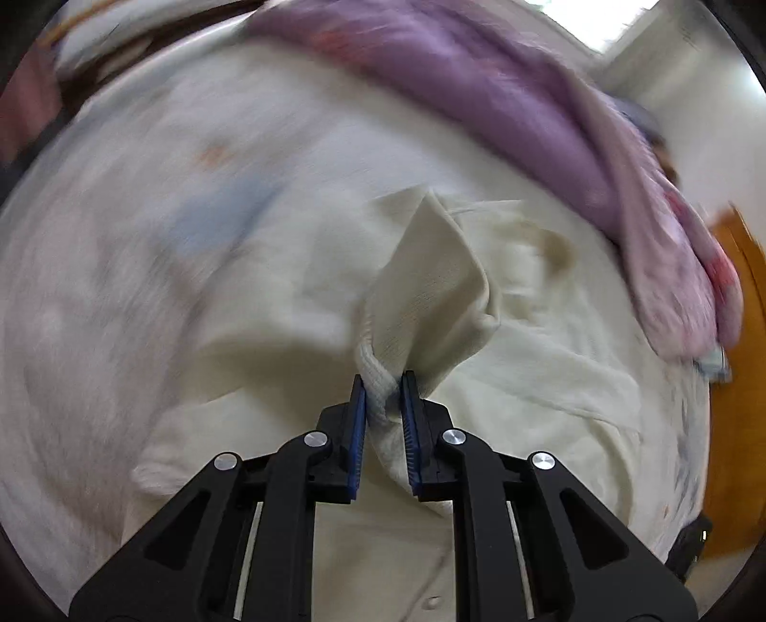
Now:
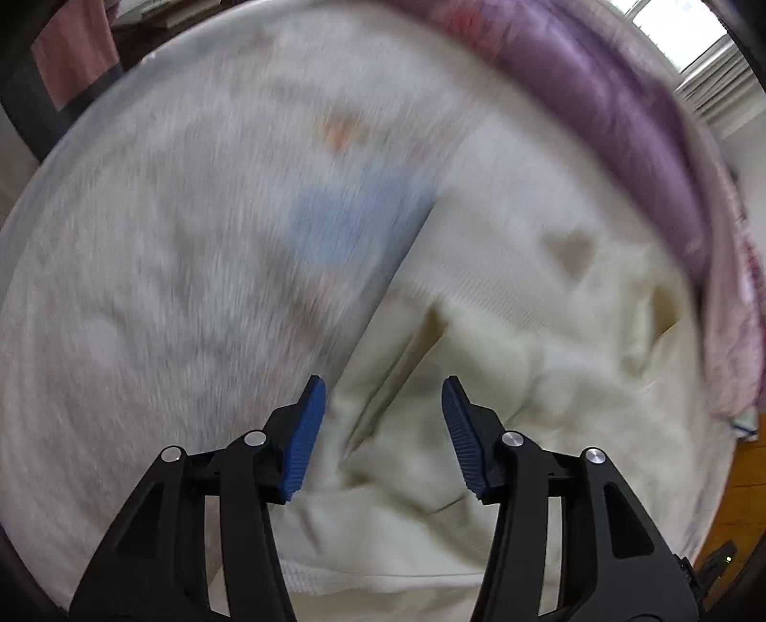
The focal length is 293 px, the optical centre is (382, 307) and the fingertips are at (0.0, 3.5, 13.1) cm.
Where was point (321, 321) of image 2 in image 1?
[193, 284]
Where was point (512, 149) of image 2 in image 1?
[364, 140]
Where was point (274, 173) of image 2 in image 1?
[164, 193]
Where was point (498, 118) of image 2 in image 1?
[356, 118]
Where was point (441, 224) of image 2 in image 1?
[279, 207]
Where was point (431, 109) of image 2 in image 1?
[292, 122]
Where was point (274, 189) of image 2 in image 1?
[162, 204]
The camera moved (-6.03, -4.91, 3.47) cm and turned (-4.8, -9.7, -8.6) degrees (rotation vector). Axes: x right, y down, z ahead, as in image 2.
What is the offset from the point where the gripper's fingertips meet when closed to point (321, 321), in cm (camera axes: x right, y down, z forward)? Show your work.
Same point in image 1: (193, 284)
Lens distortion: too large to triangulate
Estimated depth: about 13.9 cm
Right of the camera = (x - centre x) * depth / focal length = (321 - 382) * 13.9 / 293 = -2.9 cm
Down from the camera = (y - centre y) * depth / focal length = (321 - 307) * 13.9 / 293 = 0.7 cm
From the fingertips = (right, down, depth) - fingertips = (-2.9, 0.7, 13.9) - (0.0, 3.5, 13.1) = (-2.9, -2.8, 0.8) cm
Between the fingers? no
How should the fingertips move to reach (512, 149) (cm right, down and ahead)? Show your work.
Same point in image 1: (364, 140)
Lens distortion: too large to triangulate
Estimated depth: about 20.9 cm
Right of the camera: about 11.3 cm
Down from the camera: about -13.8 cm
From the fingertips = (right, down, depth) - fingertips = (11.3, -13.8, 20.9) - (0.0, 3.5, 13.1) = (11.3, -17.3, 7.8) cm
Between the fingers? no
